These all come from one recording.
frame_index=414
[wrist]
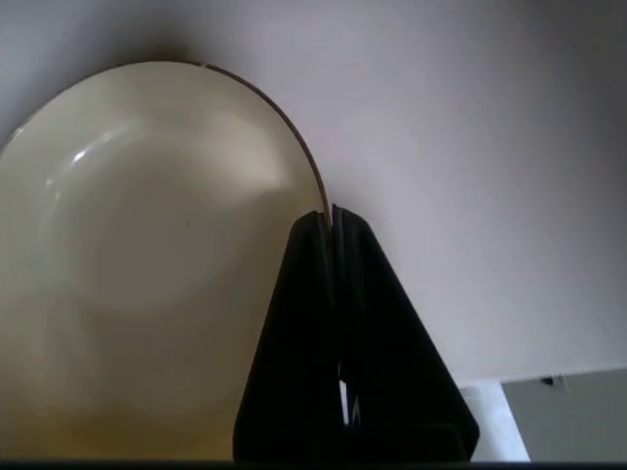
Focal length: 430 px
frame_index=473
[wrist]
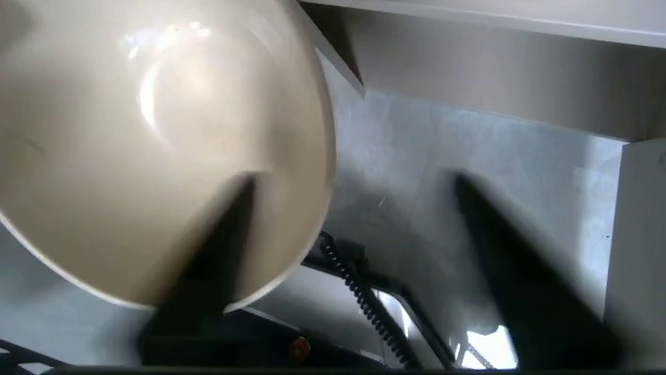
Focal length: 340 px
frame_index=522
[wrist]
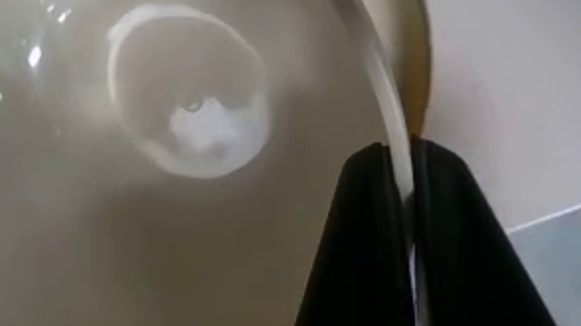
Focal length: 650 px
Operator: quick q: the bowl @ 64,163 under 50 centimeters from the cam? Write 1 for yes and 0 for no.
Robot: 1
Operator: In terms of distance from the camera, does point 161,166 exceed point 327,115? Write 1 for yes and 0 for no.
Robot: 1
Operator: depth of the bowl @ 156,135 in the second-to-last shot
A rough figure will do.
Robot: 16 centimeters
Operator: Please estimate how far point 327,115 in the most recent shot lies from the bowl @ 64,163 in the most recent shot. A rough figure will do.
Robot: 9 centimeters
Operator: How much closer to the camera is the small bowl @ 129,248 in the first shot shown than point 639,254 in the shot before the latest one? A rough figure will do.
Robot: 26 centimeters
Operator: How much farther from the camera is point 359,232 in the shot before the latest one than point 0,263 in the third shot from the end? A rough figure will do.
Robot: 60 centimeters
